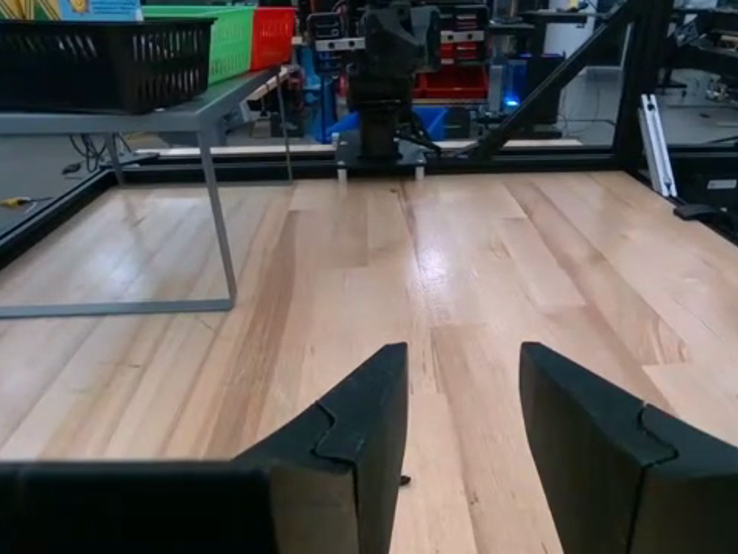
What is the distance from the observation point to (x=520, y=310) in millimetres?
395

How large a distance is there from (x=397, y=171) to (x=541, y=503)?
53.3cm

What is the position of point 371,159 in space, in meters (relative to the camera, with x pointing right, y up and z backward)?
(0.005, 0.163, -0.697)

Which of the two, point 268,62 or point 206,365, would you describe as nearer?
point 206,365

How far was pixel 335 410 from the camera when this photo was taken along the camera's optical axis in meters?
0.074

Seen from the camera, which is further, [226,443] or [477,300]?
[477,300]

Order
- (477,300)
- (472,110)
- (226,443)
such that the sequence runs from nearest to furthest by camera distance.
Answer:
(226,443)
(477,300)
(472,110)

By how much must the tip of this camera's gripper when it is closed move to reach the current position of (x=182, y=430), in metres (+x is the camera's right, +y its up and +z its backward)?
(-0.130, -0.070, -0.195)

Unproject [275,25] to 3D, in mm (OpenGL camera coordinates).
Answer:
(-96, 264, -534)

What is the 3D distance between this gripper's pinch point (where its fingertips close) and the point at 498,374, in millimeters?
233

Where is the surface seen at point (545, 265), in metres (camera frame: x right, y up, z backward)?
(0.166, 0.011, -0.456)

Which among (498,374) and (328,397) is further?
(498,374)

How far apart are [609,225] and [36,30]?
1.712 ft

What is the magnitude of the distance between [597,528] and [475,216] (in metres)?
0.520

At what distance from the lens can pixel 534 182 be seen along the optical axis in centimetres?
66.5

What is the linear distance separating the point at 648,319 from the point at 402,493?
0.248 m

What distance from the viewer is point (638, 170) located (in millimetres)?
680

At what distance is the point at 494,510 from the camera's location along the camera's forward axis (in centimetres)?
24.0

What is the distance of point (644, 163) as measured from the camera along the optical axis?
672 millimetres

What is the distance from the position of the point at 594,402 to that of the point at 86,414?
1.073 feet

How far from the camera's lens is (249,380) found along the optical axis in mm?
338

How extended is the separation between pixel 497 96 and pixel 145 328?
14.513ft

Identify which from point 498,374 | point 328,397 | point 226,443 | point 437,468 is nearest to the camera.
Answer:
point 328,397

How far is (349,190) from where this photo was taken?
663 mm

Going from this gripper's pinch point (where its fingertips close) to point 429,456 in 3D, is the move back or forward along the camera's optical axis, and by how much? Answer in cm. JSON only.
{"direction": "forward", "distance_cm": 16.5}

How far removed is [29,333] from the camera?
0.401 meters

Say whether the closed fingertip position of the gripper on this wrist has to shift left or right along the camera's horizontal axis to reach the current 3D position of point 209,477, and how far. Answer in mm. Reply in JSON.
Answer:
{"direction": "left", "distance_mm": 33}
